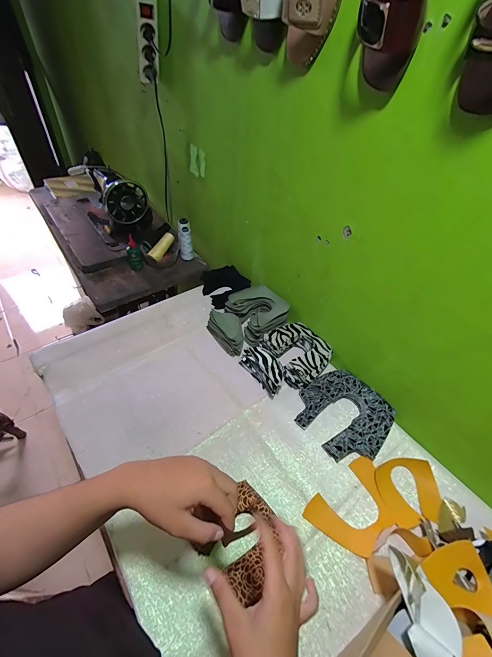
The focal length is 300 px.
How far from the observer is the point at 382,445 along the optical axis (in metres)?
0.649

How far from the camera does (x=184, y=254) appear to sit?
105.0 centimetres

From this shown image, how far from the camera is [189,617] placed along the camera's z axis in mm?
451

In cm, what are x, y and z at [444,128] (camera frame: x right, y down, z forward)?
(26.9, -27.1, 40.8)

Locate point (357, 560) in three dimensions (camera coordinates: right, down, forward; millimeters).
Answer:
(190, 394, 511)

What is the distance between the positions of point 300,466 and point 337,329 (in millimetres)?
332

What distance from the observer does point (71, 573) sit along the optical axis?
60.2cm

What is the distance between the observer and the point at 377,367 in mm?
692

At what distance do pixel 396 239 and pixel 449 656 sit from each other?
1.858 ft

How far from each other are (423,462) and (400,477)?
6.0 centimetres

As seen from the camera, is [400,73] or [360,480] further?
[360,480]

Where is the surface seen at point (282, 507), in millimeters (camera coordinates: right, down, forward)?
(67, 332, 557)

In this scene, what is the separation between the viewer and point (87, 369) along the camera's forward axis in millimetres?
736

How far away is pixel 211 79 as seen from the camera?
30.74 inches

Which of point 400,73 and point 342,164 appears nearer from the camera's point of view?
point 400,73

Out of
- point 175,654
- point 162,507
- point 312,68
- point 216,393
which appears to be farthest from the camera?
point 216,393

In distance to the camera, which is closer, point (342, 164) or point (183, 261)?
point (342, 164)

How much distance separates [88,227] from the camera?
3.727 ft

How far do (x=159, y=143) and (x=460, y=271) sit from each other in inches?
49.82

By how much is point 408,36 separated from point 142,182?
1242mm

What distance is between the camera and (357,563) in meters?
0.508

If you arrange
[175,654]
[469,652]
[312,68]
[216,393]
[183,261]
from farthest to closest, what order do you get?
[183,261] > [216,393] > [312,68] > [175,654] > [469,652]

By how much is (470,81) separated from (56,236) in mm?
1205
